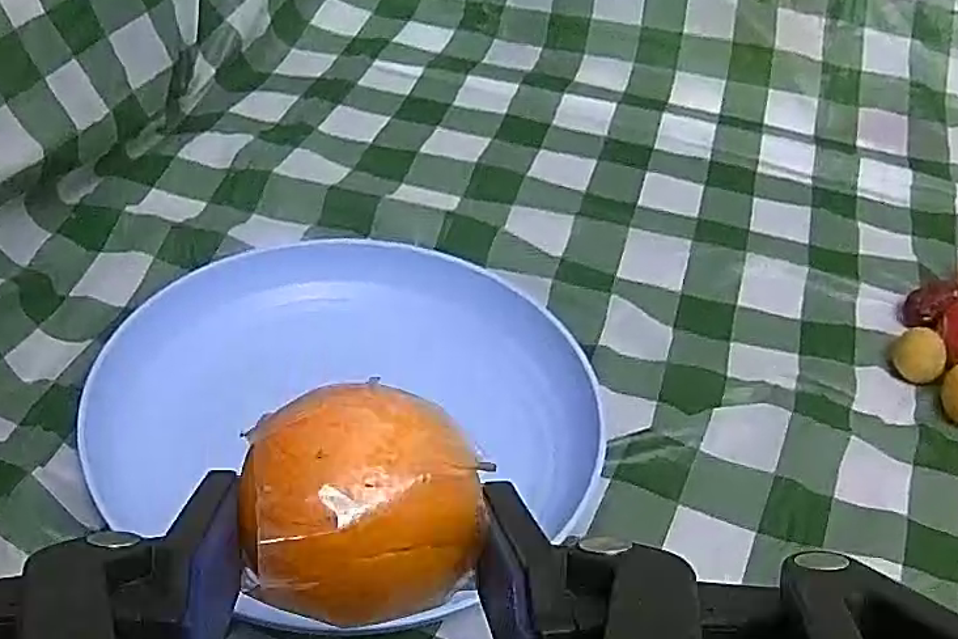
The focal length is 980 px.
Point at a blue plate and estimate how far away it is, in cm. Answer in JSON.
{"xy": [250, 330], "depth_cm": 41.6}
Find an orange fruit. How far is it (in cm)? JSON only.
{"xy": [359, 483], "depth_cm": 12.6}
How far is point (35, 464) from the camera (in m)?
0.350
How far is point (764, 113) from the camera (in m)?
0.559
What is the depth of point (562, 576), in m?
0.102
